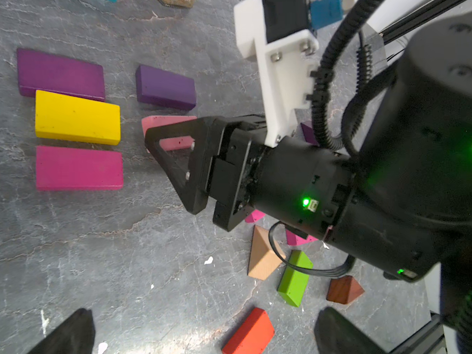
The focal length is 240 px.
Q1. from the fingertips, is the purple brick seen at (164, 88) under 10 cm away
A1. No

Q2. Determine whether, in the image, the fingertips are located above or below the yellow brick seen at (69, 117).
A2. Below

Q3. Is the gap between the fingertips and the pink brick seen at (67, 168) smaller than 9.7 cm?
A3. No

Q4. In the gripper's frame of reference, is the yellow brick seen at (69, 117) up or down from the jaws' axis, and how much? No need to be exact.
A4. 5 cm up

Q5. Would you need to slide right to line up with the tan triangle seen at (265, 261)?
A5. Yes

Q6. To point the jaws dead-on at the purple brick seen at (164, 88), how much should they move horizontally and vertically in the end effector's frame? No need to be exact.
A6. 4 cm left, 6 cm up

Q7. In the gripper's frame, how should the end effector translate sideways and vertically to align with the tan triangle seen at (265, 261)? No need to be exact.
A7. 7 cm right, 11 cm down

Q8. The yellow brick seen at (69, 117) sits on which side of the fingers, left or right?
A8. Left

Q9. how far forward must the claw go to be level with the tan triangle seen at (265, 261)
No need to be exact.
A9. 14 cm

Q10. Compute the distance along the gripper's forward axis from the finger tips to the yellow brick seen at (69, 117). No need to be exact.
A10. 12 cm

